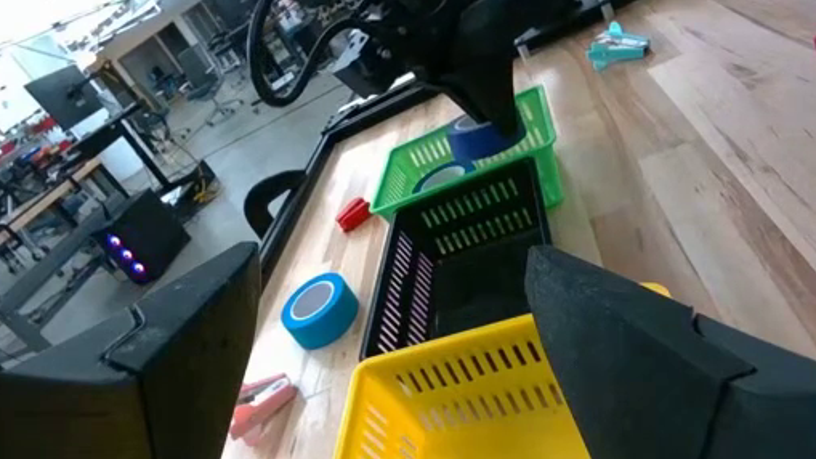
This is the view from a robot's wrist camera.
the yellow basket @ (456,406) or the green basket @ (417,156) closer to end-of-arm tool: the yellow basket
the blue tape roll @ (321,308) side relative to gripper (left/right): left
vertical gripper jog to the blue tape roll @ (321,308) in wrist frame: down: 17.3 centimetres
the blue tape roll @ (321,308) forward separation from the jaw tips along the tool axis: 25.4 centimetres
